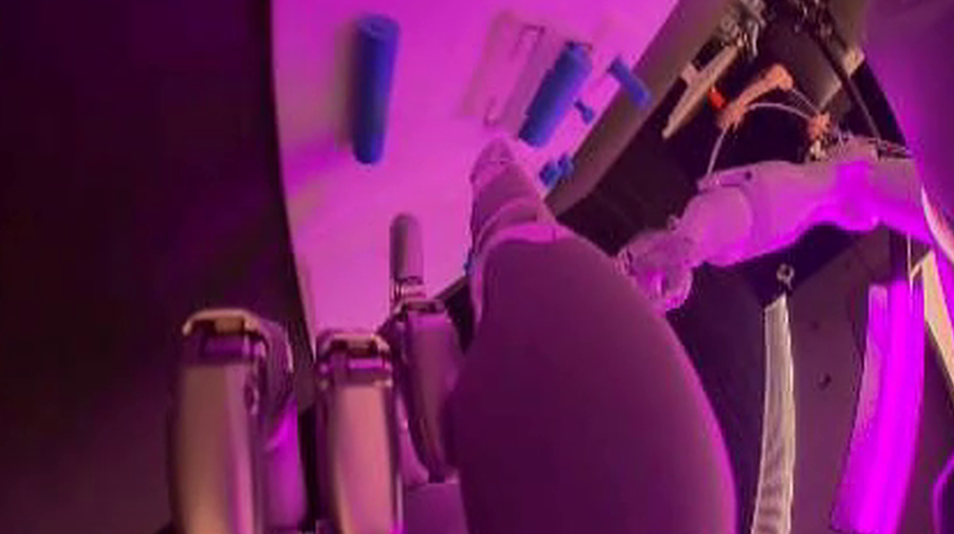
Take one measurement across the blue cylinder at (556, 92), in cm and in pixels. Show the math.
Actual span ≈ 6.4 cm
Edges: (526, 142), (584, 48)
Span in the image = √((584 − 526)² + (142 − 48)²) = 110 px
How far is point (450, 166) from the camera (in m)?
0.209
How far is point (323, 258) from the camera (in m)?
0.177
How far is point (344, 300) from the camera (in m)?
0.235
